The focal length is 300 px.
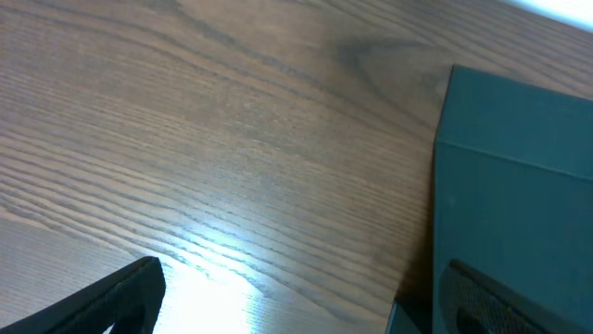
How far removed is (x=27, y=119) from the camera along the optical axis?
0.288 metres

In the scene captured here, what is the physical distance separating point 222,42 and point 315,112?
0.372ft

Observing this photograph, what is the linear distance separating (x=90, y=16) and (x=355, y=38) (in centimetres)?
25.9

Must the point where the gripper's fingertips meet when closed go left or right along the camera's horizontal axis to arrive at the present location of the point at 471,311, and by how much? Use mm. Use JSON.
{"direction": "right", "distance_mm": 46}

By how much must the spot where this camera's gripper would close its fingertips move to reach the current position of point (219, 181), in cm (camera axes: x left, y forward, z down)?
(7.7, 19.9, -2.1)

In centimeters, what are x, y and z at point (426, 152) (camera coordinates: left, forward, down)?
(-12.8, 30.0, -1.5)

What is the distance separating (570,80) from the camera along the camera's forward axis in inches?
11.94

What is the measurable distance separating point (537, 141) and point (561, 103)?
46 millimetres

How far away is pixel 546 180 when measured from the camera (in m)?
0.297

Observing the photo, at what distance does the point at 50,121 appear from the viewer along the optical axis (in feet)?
0.947

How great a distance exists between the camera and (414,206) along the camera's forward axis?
0.985 ft

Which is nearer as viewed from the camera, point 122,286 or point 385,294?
point 122,286

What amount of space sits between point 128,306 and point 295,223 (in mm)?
224

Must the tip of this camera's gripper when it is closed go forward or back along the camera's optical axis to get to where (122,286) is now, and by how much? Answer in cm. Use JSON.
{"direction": "back", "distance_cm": 2.0}

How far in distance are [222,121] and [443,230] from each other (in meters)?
0.225

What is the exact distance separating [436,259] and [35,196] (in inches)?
14.72

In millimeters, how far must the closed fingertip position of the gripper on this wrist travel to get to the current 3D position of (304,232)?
205

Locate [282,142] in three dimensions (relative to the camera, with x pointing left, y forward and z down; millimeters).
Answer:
(16, 296, -25)

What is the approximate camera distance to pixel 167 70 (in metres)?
0.291

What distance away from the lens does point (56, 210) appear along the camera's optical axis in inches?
11.42

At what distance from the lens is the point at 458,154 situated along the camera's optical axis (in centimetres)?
29.7

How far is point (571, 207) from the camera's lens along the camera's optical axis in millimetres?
288

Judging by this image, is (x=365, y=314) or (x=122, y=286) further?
(x=365, y=314)

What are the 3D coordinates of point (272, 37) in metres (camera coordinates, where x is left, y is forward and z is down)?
(0.025, 0.294, -0.127)

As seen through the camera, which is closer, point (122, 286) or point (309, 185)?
point (122, 286)
